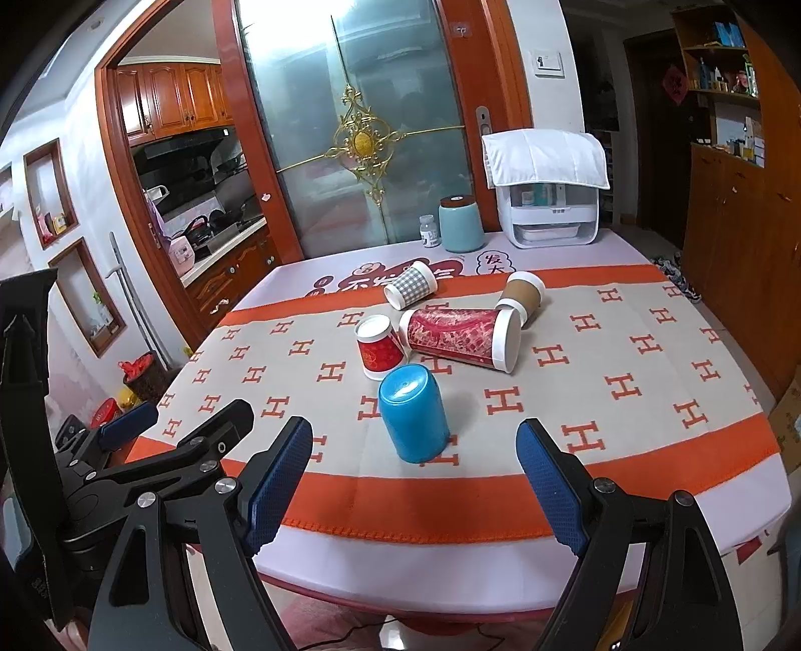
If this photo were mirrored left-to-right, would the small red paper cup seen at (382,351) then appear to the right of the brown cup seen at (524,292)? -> Yes
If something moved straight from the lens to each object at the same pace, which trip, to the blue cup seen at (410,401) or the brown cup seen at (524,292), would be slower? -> The brown cup
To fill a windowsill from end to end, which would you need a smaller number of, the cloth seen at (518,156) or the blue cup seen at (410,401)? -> The cloth
